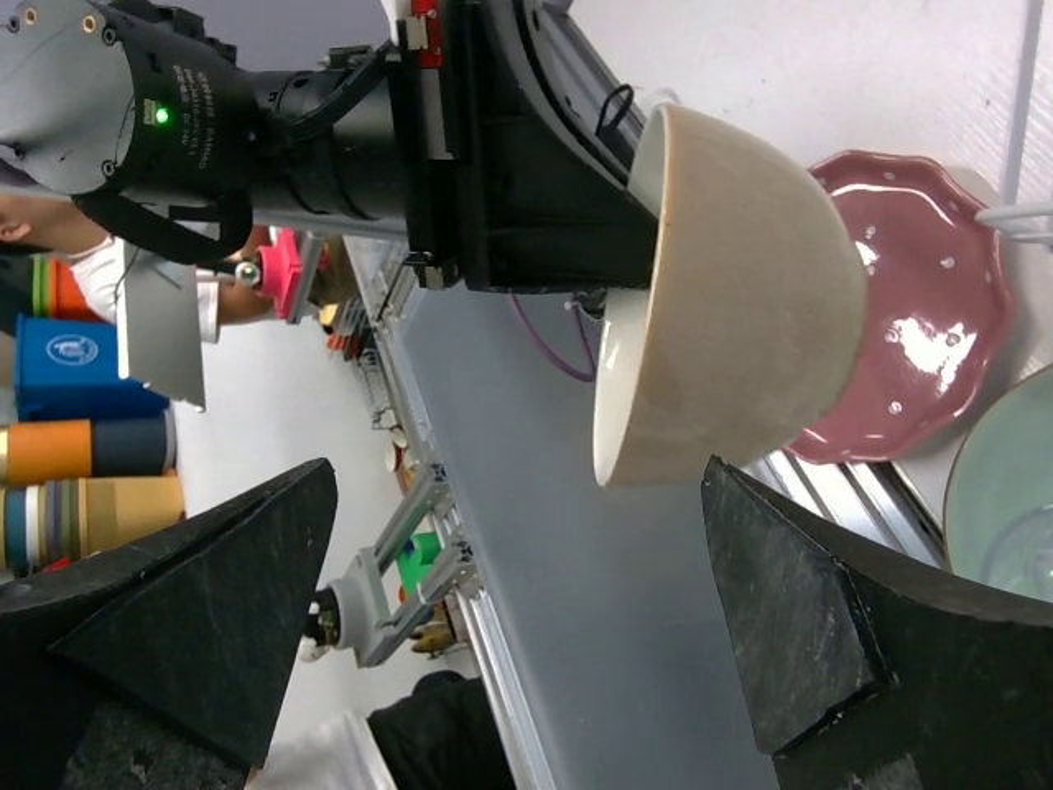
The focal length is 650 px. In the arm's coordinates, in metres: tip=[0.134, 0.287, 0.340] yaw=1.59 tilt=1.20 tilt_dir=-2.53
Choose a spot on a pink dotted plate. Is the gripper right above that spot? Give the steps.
Pink dotted plate: at (941, 311)
Where the gripper would land: (630, 463)
Gap right in the image ≈ -0.049 m (measured parallel to the ground, though from here the point appears right of the landing spot)
Gap up in the image ≈ 0.066 m
Image right, in the arm's axes = (cos(yaw), sin(yaw)) = (cos(1.59), sin(1.59)) = (-0.019, 1.000)
Image up, in the arm's axes = (-sin(yaw), cos(yaw)) = (-1.000, -0.019)
Move = gap right × image right + gap up × image up = -0.049 × (-0.019, 1.000) + 0.066 × (-1.000, -0.019) = (-0.065, -0.050) m
New position = tip + move = (0.134, 0.287) + (-0.065, -0.050) = (0.069, 0.237) m
Length of the move = √((-0.065)² + (-0.050)²) = 0.082 m
Lined up (within 0.02 m)? 0.082 ≥ 0.02, so no
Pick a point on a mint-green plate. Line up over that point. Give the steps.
Mint-green plate: at (999, 486)
Where the gripper would land: (630, 463)
Gap right in the image ≈ -0.019 m (measured parallel to the ground, though from here the point appears right of the landing spot)
Gap up in the image ≈ -0.031 m
Image right, in the arm's axes = (cos(yaw), sin(yaw)) = (cos(1.59), sin(1.59)) = (-0.019, 1.000)
Image up, in the arm's axes = (-sin(yaw), cos(yaw)) = (-1.000, -0.019)
Move = gap right × image right + gap up × image up = -0.019 × (-0.019, 1.000) + (-0.031) × (-1.000, -0.019) = (0.031, -0.018) m
New position = tip + move = (0.134, 0.287) + (0.031, -0.018) = (0.165, 0.269) m
Length of the move = √(0.031² + (-0.018)²) = 0.036 m
Lined up to begin with (within 0.02 m)? 0.036 ≥ 0.02, so no
